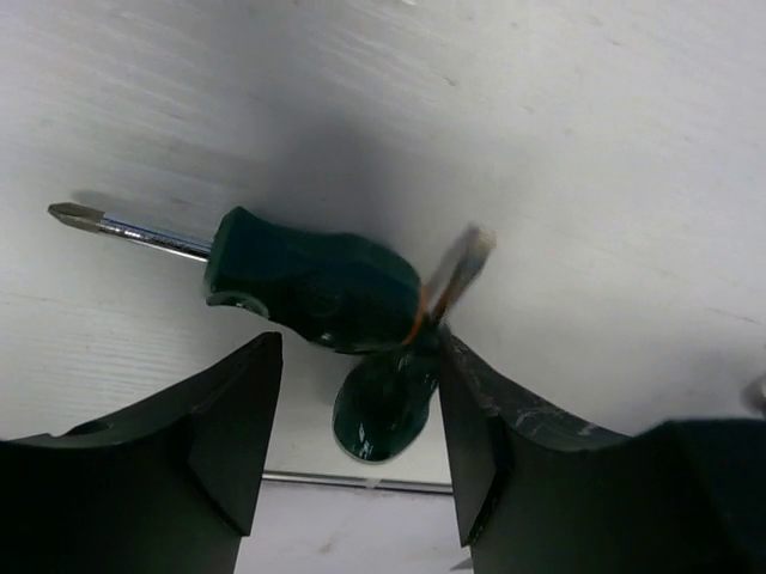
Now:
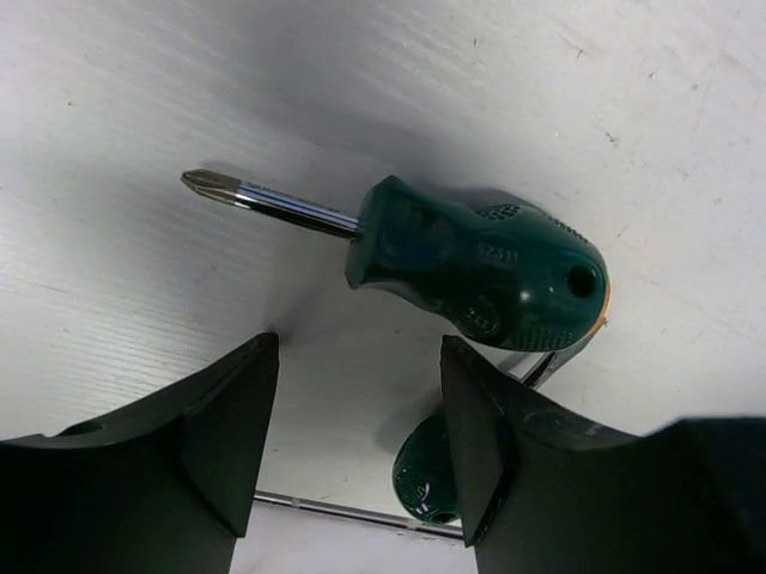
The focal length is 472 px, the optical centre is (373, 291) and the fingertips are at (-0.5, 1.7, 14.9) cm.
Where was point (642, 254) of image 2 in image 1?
[514, 191]
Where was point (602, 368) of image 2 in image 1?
[508, 306]
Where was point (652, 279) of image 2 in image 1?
[530, 214]
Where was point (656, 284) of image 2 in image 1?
[534, 219]
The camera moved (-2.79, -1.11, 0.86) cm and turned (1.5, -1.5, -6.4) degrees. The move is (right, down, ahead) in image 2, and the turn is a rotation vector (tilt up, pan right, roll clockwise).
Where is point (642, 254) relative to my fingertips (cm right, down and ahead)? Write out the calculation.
In image 1: (514, 191)
Lens distortion: small
Corrected for the turn = (514, 191) rotated by (-1.5, 1.5, 6.4) degrees = (536, 220)
Disparity in x = 536 - 642 = -106 px
Pixels from centre = 536 - 373 = 163 px
Depth = (focal length * move right - pixels from centre * move ahead) / disparity = (472 * (-2.79) - 163 * 0.86) / (-106) = (-1316.88 - 140.18) / (-106) = -1457.06 / (-106) = 13.7 cm
Right of the camera = (x - centre x) * depth / focal length = (642 - 373) * 13.7 / 472 = 7.8 cm
Down from the camera = (y - centre y) * depth / focal length = (254 - 291) * 13.7 / 472 = -1.1 cm
Offset = (right, down, depth) - fingertips = (7.8, -1.1, 13.7) - (-0.5, 1.7, 14.9) = (8.3, -2.8, -1.2) cm
Between the fingers? no
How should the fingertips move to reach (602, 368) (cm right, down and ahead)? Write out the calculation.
In image 1: (508, 306)
Lens distortion: small
Corrected for the turn = (508, 306) rotated by (-1.5, 1.5, 6.4) degrees = (518, 334)
Disparity in x = 518 - 602 = -84 px
Pixels from centre = 518 - 373 = 145 px
Depth = (focal length * move right - pixels from centre * move ahead) / disparity = (472 * (-2.79) - 145 * 0.86) / (-84) = (-1316.88 - 124.7) / (-84) = -1441.58 / (-84) = 17.2 cm
Right of the camera = (x - centre x) * depth / focal length = (602 - 373) * 17.2 / 472 = 8.3 cm
Down from the camera = (y - centre y) * depth / focal length = (368 - 291) * 17.2 / 472 = 2.8 cm
Offset = (right, down, depth) - fingertips = (8.3, 2.8, 17.2) - (-0.5, 1.7, 14.9) = (8.8, 1.1, 2.3) cm
Between the fingers? no
